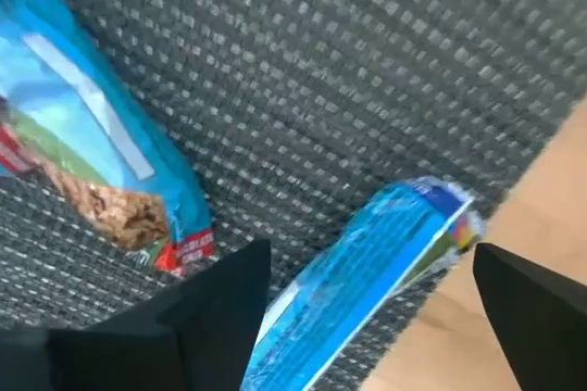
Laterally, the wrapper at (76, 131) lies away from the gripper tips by 8 cm left.
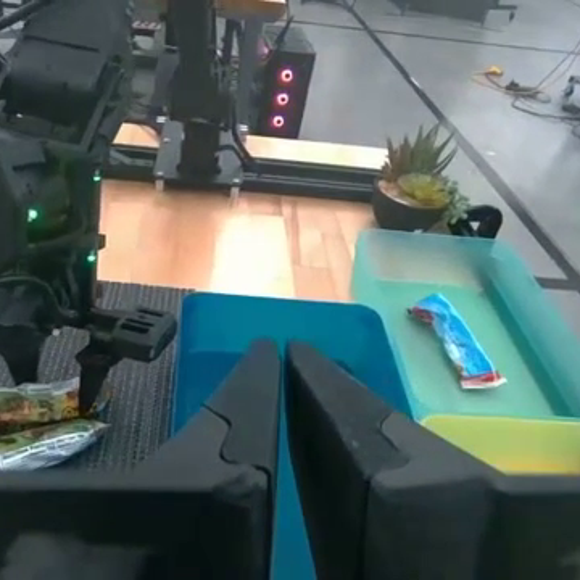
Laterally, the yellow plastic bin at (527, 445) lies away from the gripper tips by 24 cm right.
